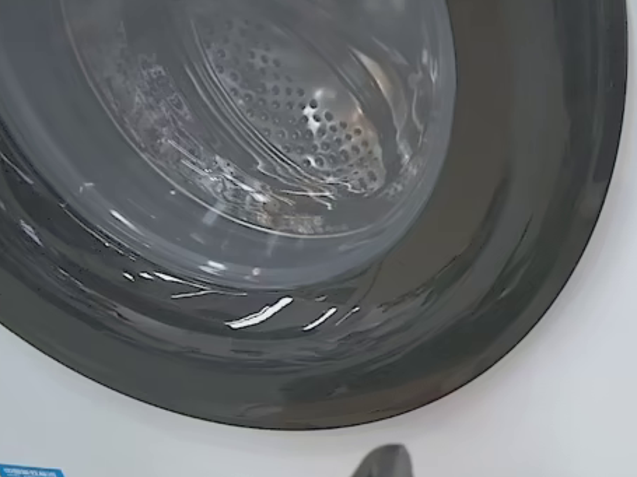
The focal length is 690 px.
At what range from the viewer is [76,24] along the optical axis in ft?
1.694

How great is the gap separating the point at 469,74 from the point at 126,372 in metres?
0.329

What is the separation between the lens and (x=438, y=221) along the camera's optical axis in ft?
1.427

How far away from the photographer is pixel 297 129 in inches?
19.48

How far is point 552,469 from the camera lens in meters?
0.507

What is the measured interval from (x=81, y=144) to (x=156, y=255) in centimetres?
8.4

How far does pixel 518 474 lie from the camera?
52.1cm

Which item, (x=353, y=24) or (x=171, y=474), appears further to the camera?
(x=171, y=474)

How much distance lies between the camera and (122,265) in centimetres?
54.3

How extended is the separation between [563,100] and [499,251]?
0.333 ft

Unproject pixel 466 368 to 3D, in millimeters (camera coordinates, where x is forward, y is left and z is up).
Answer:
(465, -97, -87)

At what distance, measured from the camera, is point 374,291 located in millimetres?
473

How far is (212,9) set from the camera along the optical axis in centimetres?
48.4

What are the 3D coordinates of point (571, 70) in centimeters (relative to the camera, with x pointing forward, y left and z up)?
(34.9, -12.5, 8.6)

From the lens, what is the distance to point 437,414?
20.26 inches

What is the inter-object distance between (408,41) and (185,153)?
0.179 meters

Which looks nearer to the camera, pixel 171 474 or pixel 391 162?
pixel 391 162

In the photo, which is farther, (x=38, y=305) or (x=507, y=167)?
(x=38, y=305)

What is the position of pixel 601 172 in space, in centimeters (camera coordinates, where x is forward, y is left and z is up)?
(36.7, -15.1, 3.9)

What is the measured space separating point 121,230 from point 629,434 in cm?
38.6

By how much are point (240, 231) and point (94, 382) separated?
0.185 m
